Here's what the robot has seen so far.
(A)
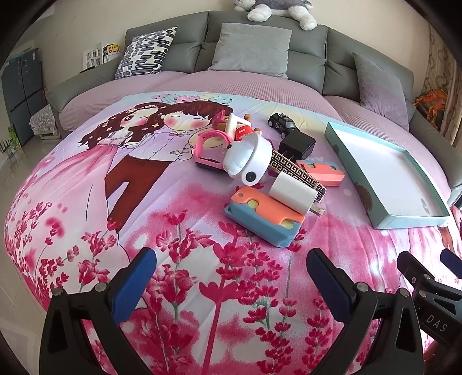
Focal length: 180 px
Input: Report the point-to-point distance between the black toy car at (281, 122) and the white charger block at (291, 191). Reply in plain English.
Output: About 7.2 inches apart.
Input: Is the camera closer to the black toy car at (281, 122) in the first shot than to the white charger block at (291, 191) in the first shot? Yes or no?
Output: no
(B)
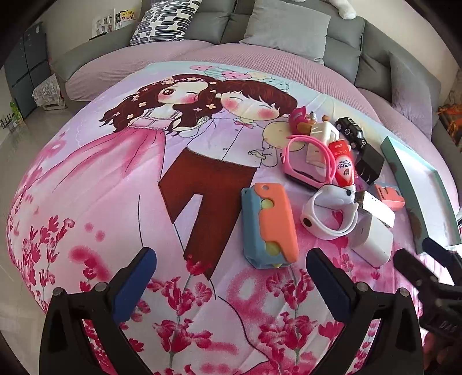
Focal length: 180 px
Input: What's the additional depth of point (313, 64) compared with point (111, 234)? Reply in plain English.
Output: Looks like 14.8 inches.
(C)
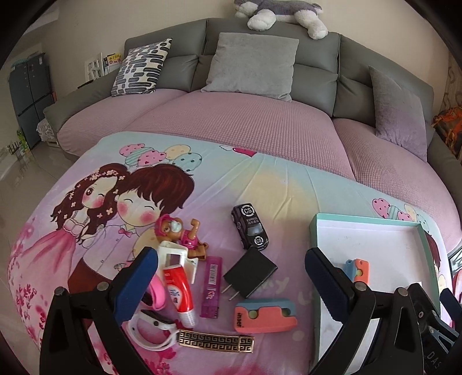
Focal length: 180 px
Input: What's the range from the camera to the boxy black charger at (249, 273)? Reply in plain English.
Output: That's 7.3 inches.
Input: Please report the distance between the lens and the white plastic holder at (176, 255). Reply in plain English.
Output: Looks like 7.3 inches.
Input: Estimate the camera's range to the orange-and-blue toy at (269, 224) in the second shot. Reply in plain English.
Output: That's 5.1 inches.
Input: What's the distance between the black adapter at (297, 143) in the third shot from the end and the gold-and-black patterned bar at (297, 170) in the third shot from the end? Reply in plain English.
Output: They're about 2.8 inches apart.
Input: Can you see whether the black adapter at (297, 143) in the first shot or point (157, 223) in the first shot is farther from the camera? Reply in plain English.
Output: The farther one is the black adapter at (297, 143) in the first shot.
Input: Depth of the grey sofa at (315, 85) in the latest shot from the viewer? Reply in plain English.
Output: The grey sofa at (315, 85) in the latest shot sits about 25.9 inches away.
